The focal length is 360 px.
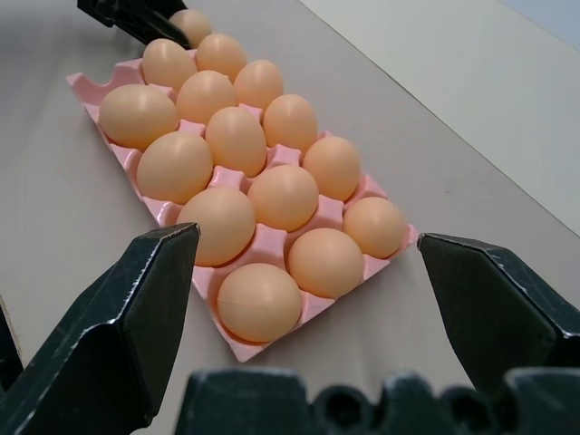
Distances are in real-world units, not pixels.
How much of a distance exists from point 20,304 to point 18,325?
12 millimetres

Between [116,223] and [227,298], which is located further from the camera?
[116,223]

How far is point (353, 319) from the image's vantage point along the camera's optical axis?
0.208m

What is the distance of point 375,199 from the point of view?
22.0cm

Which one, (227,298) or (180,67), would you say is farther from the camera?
(180,67)

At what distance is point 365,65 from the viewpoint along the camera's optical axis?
1.272ft

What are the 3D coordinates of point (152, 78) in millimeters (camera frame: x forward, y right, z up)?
(257, -96, 101)

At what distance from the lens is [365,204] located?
217mm

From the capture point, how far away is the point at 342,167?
0.228 m

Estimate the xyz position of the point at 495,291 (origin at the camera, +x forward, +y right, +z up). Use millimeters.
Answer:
(69, 41, -14)

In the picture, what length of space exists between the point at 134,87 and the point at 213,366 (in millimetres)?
169

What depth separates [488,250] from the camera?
0.073m

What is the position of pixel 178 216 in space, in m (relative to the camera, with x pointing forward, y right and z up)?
(0.194, -0.058, 0.001)

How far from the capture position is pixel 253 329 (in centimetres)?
16.4

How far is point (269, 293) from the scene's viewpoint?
0.550 feet

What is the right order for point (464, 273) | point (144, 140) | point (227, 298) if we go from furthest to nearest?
point (144, 140) > point (227, 298) > point (464, 273)

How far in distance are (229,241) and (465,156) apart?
24.2 cm

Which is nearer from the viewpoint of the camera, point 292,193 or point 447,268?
point 447,268

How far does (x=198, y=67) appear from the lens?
0.926 ft

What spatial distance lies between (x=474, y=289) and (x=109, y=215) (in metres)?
0.209

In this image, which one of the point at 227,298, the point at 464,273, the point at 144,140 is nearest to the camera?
the point at 464,273

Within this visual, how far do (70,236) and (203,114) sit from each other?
11.1 cm
